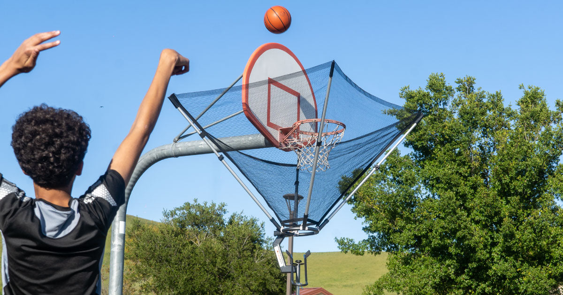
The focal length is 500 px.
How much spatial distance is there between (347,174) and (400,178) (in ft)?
56.5

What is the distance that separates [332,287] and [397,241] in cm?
4516

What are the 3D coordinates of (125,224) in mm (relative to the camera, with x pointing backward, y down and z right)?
(-6059, 938, -1901)

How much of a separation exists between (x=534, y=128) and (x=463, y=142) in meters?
3.38

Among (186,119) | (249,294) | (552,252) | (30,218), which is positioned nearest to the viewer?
(30,218)

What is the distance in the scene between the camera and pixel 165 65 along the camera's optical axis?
1666 mm

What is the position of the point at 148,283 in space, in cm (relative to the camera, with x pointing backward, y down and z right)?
(-3662, 1001, -974)

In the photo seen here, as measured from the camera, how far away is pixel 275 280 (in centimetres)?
3575

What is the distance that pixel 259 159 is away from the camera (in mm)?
8070

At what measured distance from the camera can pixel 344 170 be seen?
823cm

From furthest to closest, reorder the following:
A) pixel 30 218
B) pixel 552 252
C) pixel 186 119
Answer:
1. pixel 552 252
2. pixel 186 119
3. pixel 30 218

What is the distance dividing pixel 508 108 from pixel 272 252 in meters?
19.5

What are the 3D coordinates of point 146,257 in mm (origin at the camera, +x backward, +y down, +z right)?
(-36531, 8061, -9917)

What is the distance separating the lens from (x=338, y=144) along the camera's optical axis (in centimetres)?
802

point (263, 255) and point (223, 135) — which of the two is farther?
point (263, 255)

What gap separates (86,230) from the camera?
1.33 meters

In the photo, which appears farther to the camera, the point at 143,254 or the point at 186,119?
the point at 143,254

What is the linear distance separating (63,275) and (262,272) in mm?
34867

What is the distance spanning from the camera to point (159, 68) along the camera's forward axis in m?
1.67

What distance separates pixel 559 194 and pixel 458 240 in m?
4.70

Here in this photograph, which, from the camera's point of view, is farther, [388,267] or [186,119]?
[388,267]

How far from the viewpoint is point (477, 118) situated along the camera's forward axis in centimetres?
2342

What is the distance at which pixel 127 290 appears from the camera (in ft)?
121
